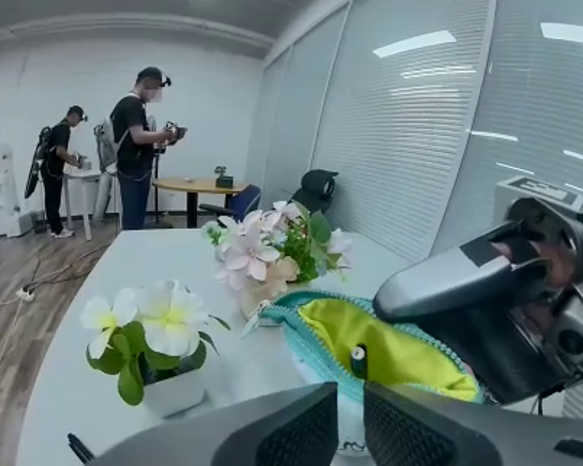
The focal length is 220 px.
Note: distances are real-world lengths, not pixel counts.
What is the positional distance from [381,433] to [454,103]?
3.247ft

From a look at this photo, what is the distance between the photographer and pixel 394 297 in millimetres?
102

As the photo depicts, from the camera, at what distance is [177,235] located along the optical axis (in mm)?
722

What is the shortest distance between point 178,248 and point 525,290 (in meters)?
0.708

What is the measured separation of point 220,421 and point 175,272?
489 mm

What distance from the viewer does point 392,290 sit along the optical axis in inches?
4.14

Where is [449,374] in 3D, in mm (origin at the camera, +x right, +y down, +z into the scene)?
(74, 67, 72)

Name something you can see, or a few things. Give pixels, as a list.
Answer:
- pen (356, 359)

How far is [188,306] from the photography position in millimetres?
183

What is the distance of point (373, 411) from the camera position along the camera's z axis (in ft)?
0.246

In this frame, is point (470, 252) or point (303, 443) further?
point (470, 252)

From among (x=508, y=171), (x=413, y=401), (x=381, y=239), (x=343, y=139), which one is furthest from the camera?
(x=343, y=139)

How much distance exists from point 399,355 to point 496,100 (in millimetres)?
889

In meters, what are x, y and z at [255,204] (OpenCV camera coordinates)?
(-0.260, -0.203, 1.632)

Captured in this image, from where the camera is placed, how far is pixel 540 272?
0.235 feet

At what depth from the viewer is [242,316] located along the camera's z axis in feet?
1.208

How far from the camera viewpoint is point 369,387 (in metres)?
0.082

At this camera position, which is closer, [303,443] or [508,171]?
[303,443]
